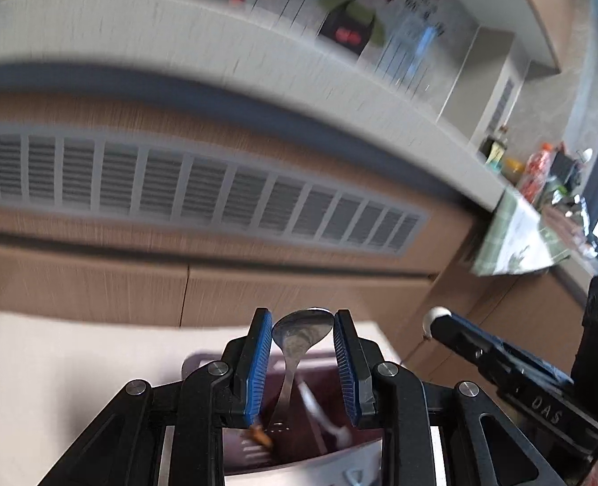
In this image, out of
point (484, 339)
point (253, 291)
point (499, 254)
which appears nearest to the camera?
point (484, 339)

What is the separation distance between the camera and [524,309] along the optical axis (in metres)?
0.600

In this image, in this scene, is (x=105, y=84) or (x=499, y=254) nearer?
(x=105, y=84)

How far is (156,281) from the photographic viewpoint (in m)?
0.256

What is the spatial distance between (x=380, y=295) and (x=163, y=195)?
35.7 cm

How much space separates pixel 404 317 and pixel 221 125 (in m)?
0.504

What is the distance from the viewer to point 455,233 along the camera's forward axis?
42.3cm

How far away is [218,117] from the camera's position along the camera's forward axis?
0.621 ft

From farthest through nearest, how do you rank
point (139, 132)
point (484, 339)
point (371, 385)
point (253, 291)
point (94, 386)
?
point (253, 291), point (94, 386), point (139, 132), point (484, 339), point (371, 385)

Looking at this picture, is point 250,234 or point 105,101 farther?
point 250,234

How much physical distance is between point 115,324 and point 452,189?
48.3 centimetres

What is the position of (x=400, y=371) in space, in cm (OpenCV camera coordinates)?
(3.2, 4.1, 7.7)

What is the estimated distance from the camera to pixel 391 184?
298mm

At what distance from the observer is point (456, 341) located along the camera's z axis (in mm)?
147

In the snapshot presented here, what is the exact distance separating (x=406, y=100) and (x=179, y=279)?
0.283 metres

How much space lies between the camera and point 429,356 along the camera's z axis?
0.860 metres

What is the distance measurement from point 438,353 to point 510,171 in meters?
0.730

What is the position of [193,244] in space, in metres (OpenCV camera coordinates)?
(-0.099, 0.001, 0.246)

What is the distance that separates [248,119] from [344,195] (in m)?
0.129

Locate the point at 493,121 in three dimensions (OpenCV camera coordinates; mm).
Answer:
(776, -485, 812)

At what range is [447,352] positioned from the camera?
81.0 centimetres

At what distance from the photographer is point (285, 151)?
229 millimetres

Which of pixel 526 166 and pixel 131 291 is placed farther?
pixel 526 166
